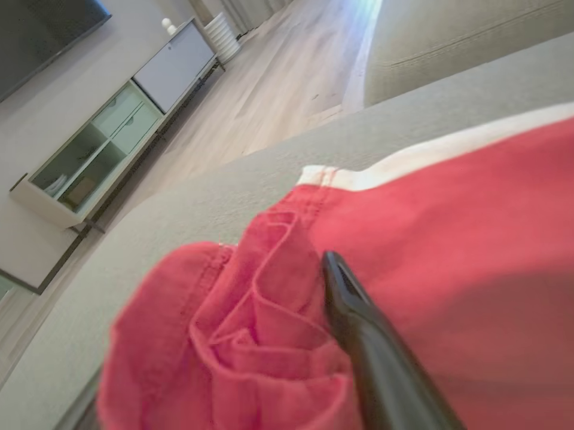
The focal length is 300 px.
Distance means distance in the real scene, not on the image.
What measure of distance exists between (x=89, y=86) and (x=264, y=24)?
77.77 inches

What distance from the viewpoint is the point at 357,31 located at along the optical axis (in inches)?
59.40

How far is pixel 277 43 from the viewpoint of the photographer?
229.9 centimetres

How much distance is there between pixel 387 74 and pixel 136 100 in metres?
2.071

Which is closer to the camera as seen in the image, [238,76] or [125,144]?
[125,144]

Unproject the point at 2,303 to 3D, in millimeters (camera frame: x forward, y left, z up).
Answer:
(1697, 1893, -583)

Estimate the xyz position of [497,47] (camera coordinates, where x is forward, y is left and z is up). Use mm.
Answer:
(320, -211, 168)

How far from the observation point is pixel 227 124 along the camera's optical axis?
1.727m

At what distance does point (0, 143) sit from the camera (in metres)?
1.585

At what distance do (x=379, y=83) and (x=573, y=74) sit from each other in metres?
0.266

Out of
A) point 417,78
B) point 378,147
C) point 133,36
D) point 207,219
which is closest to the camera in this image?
point 378,147

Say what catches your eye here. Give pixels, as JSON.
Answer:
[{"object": "red cloth", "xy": [472, 239]}]

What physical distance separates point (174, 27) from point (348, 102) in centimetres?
234.4

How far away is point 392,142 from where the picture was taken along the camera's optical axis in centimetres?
20.2

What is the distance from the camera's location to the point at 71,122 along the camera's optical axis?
75.60 inches

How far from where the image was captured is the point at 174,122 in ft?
8.503

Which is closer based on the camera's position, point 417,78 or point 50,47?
point 417,78

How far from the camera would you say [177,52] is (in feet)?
7.678
